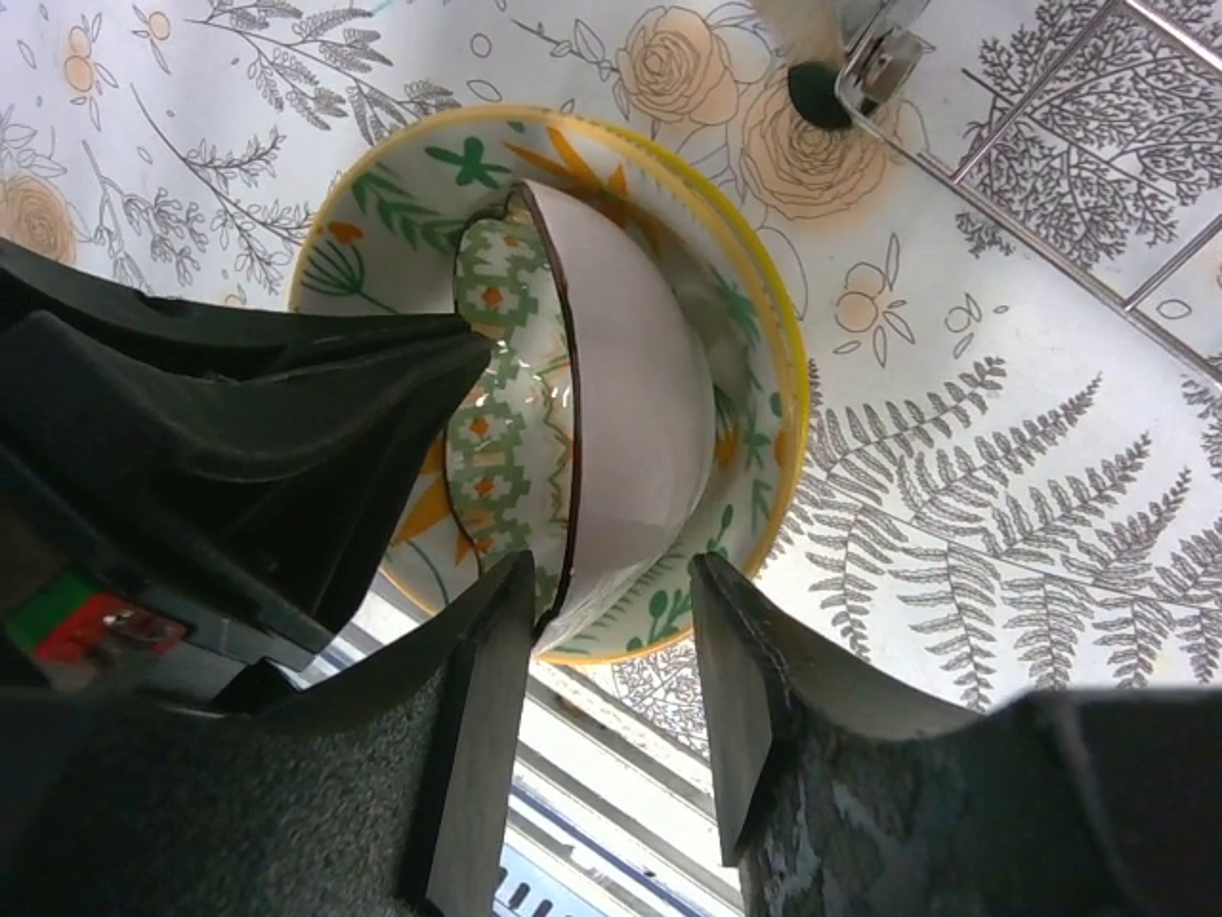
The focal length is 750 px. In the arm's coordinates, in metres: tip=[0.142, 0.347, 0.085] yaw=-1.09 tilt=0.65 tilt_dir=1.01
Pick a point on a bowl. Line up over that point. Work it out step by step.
Bowl: pixel (396, 214)
Going straight down, the gripper lands at: (614, 560)
Gap right in the picture ≈ -0.060 m
Gap up in the picture ≈ 0.066 m
Picture right, in the arm's axes = (cos(yaw), sin(yaw)) = (cos(-1.09), sin(-1.09)) = (0.462, -0.887)
Picture up, in the arm's axes = (-sin(yaw), cos(yaw)) = (0.887, 0.462)
Move = gap right × picture right + gap up × picture up = -0.060 × (0.462, -0.887) + 0.066 × (0.887, 0.462) = (0.031, 0.084) m
Target = tip + move = (0.142, 0.347) + (0.031, 0.084) = (0.173, 0.431) m
Length of the move = √(0.031² + 0.084²) = 0.090 m
Already lined up (within 0.02 m)? 0.090 ≥ 0.02, so no
